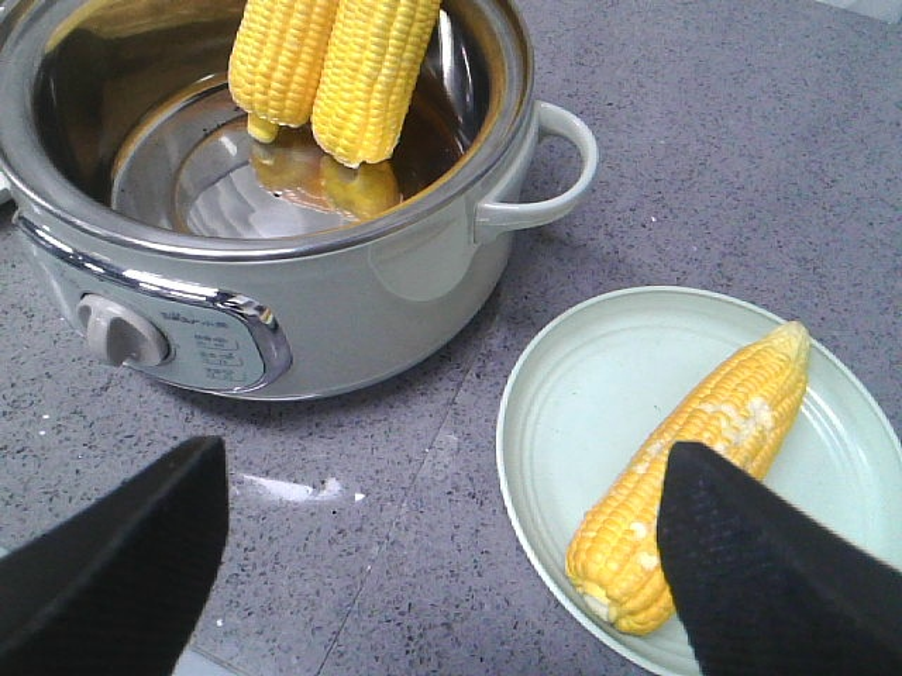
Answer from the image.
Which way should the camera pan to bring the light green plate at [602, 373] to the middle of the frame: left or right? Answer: right
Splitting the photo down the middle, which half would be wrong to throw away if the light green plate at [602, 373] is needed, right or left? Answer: right
